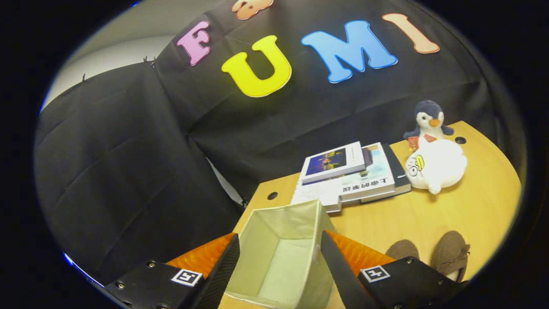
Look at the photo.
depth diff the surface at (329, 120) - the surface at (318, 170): 17 cm
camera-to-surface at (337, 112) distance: 70 cm
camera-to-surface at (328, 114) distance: 72 cm
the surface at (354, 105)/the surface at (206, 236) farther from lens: The surface at (206, 236)
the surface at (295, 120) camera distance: 79 cm
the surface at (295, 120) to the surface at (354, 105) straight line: 29 cm
